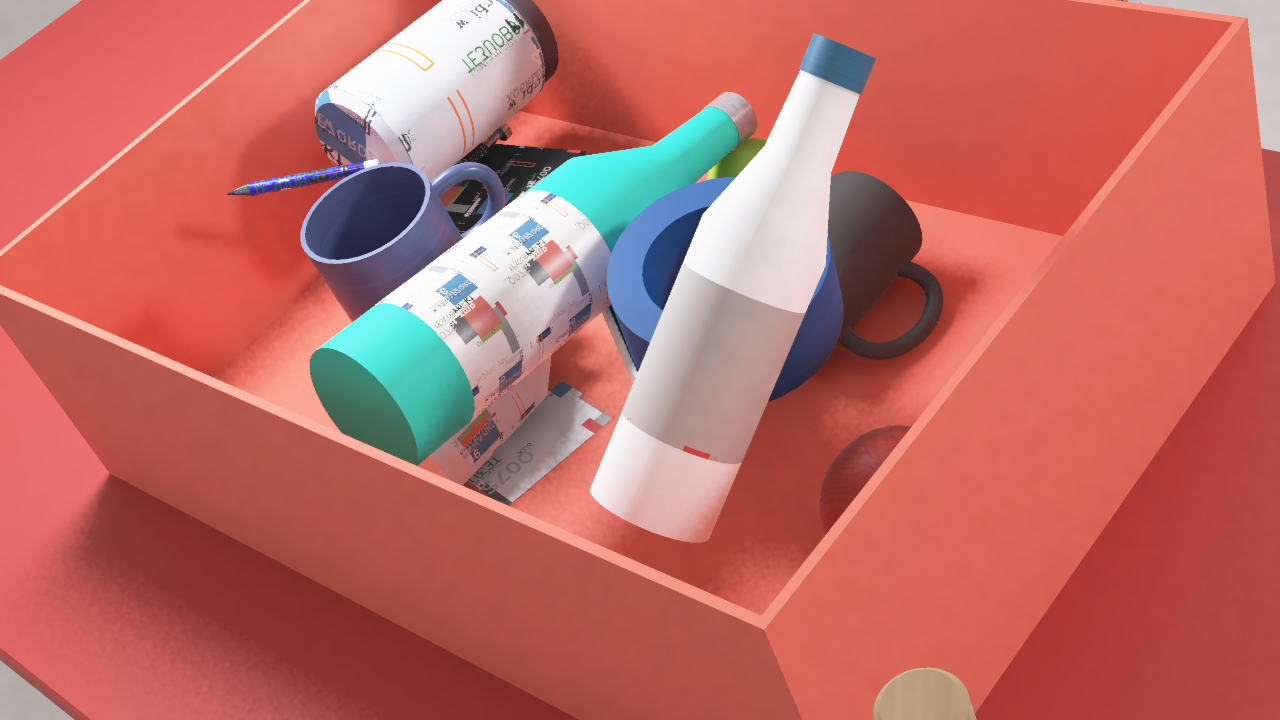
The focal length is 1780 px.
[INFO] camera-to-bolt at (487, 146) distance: 120 centimetres.
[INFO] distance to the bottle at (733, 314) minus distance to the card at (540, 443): -26 centimetres.
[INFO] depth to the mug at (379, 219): 106 centimetres.
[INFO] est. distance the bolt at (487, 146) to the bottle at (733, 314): 46 centimetres.
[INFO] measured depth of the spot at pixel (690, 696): 76 centimetres.
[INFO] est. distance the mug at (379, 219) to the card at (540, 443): 17 centimetres.
